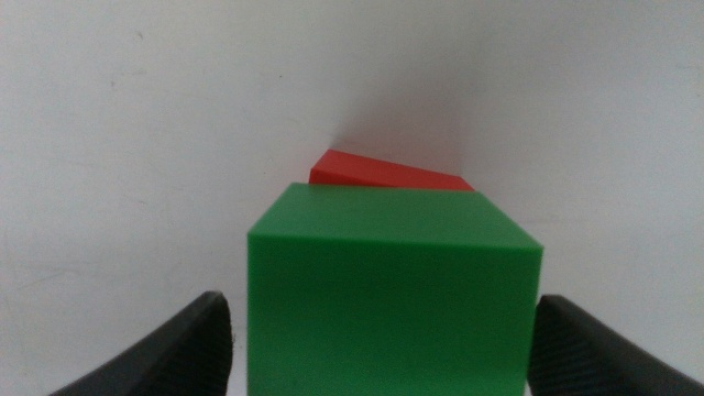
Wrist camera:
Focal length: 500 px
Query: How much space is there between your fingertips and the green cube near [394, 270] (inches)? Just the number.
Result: 1.3
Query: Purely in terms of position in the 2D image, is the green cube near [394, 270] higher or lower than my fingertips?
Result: higher
